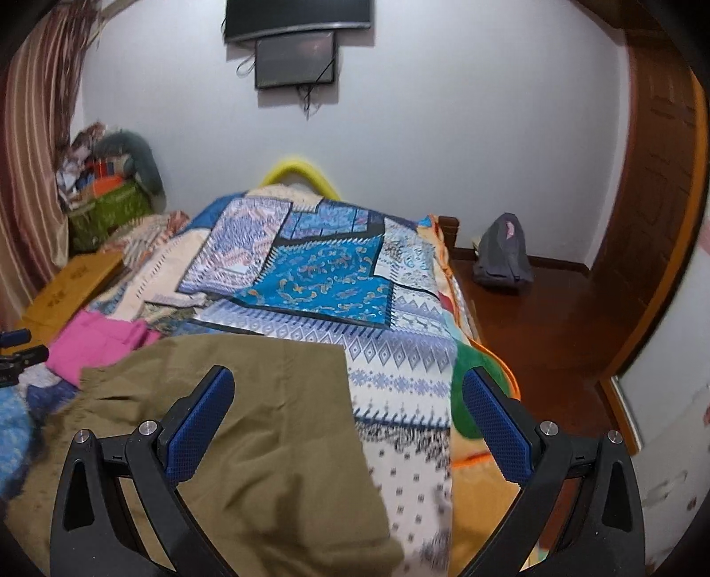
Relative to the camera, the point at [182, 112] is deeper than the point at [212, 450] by 90.9 cm.
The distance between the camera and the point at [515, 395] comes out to 29.6 cm.
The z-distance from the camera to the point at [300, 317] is 33.1 cm.
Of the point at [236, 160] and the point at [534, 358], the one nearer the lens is the point at [534, 358].
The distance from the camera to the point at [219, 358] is 25.1 cm.
